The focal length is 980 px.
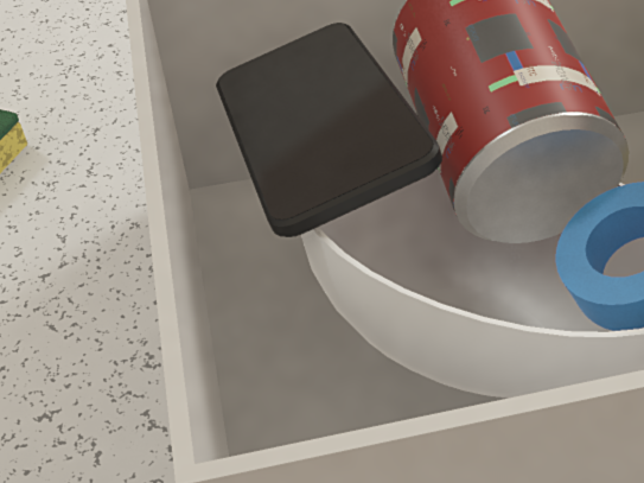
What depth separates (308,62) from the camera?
17.32 inches

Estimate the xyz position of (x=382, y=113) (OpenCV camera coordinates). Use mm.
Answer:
(24, -50, 383)

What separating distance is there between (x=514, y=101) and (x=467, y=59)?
3.3 cm

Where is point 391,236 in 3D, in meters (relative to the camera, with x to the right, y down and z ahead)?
(0.032, -0.002, 0.449)

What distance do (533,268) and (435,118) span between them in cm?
9.6

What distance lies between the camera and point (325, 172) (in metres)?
0.365

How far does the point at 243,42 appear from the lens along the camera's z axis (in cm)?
50.3

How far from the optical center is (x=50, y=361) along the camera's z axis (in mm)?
488

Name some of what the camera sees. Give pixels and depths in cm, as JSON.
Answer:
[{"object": "can", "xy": [507, 105], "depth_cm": 37.3}, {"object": "phone", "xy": [323, 129], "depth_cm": 39.0}]

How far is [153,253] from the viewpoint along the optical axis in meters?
0.296

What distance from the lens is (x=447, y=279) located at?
17.60 inches

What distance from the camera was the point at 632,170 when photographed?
1.814ft

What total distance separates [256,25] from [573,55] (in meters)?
0.171

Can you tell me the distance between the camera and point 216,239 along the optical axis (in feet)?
1.756
